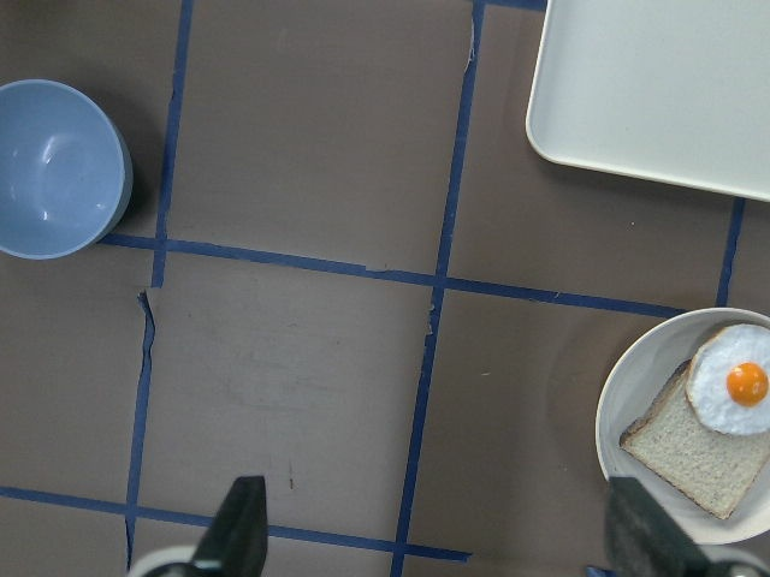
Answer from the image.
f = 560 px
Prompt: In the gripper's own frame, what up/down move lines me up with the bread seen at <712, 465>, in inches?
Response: down by 4.9 inches

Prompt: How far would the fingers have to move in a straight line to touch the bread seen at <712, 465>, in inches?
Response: roughly 16.2 inches

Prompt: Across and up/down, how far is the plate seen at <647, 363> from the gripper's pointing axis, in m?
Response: right by 0.204 metres and down by 0.039 metres

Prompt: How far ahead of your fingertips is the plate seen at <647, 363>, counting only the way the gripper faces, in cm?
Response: roughly 31.0 centimetres

